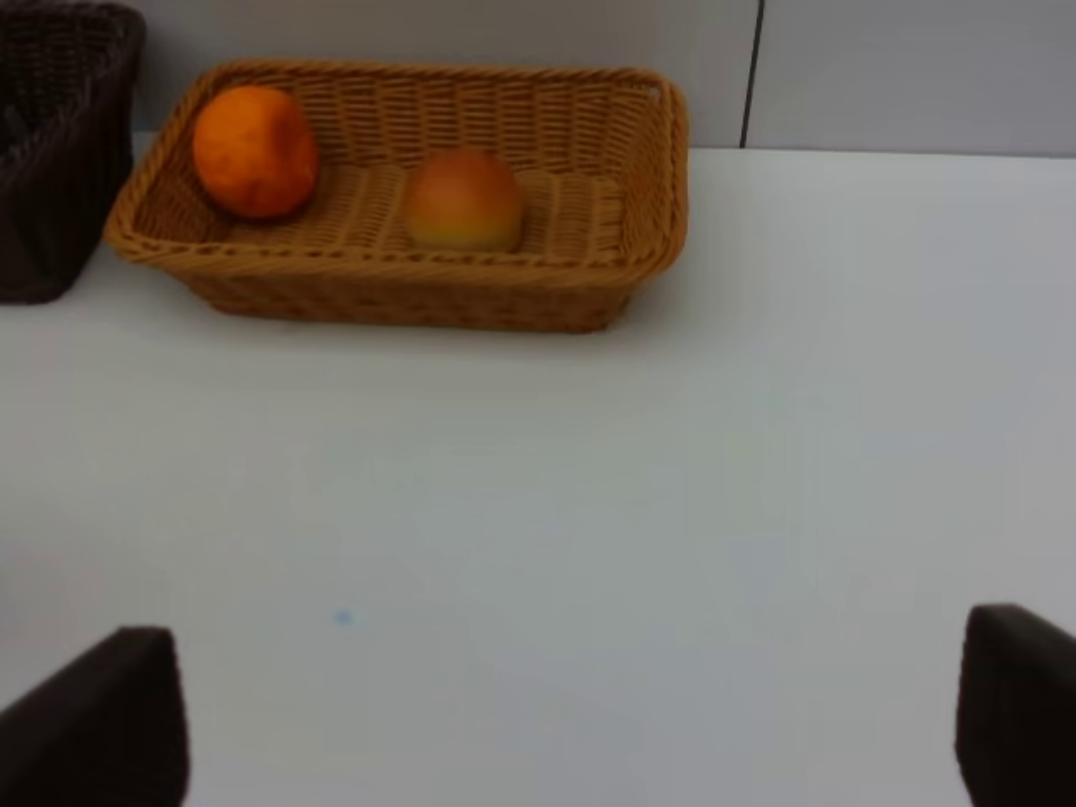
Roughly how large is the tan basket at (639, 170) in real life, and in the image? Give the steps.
Physical size ≈ 29.4 cm
Edge pixels: (124, 188), (686, 203)
Size in the image = √((686 − 124)² + (203 − 188)²) = 562 px
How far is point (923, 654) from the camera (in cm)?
40.8
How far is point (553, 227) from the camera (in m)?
0.596
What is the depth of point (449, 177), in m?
0.548
